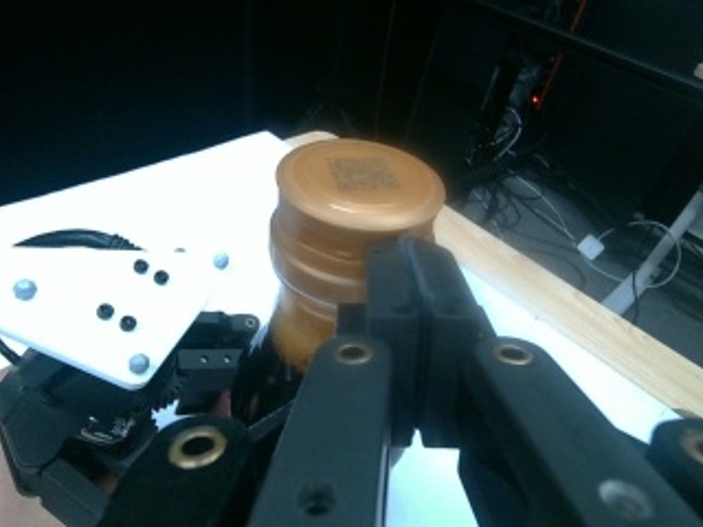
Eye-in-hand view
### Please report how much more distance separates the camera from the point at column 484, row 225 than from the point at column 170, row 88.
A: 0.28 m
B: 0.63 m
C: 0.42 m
B: 0.63 m

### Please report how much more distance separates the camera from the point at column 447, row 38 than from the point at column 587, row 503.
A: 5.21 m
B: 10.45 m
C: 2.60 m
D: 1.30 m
D: 1.30 m

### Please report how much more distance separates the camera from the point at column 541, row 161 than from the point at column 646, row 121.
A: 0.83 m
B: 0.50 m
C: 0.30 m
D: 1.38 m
B: 0.50 m

